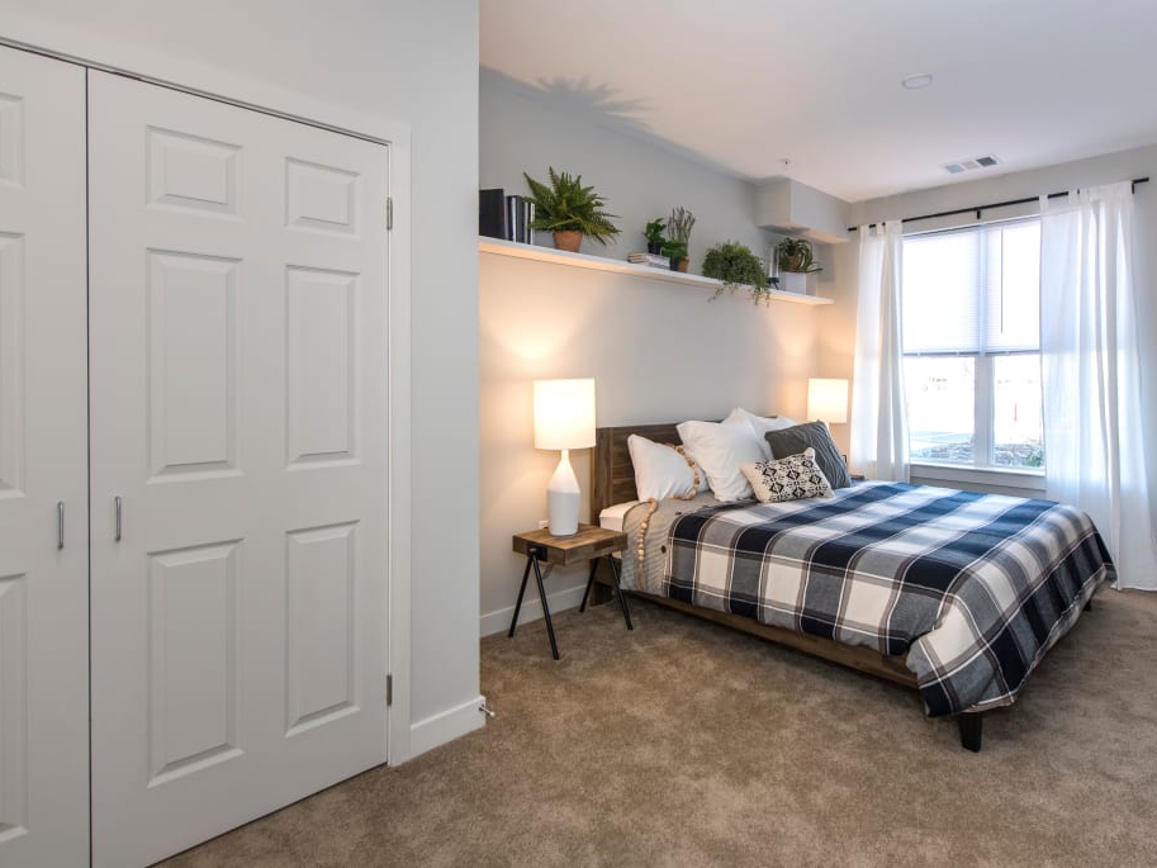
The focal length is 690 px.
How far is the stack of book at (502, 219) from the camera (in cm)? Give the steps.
Edges: (478, 215), (533, 215)
Actual size ≈ 24.9 cm
Apparent size = 533 - 478 = 55 px
Distance from the camera = focal length · actual size / apparent size = 690 · 24.9 / 55 = 312.4 cm
